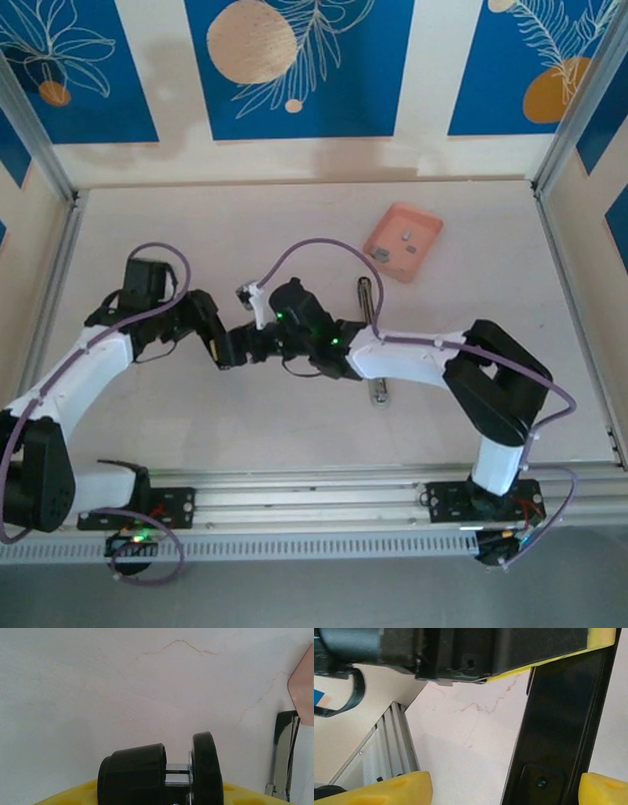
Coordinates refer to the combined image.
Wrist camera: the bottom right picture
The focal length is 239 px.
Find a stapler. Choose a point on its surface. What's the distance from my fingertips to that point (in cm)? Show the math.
Where the fingertips would meet: at (505, 783), depth ≈ 9.4 cm
Stapler: at (564, 717), depth ≈ 10.2 cm
Ahead = object depth − fingertip depth = 10.2 − 9.4 = 0.8 cm
Right of the fingertips ≈ 2.5 cm
Down from the fingertips ≈ -2.6 cm
Distance = √(ahead² + right² + down²) = √(0.8² + 2.5² + (-2.6)²) = 3.7 cm
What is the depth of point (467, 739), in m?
0.339
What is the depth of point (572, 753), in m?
0.100
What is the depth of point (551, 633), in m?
0.084
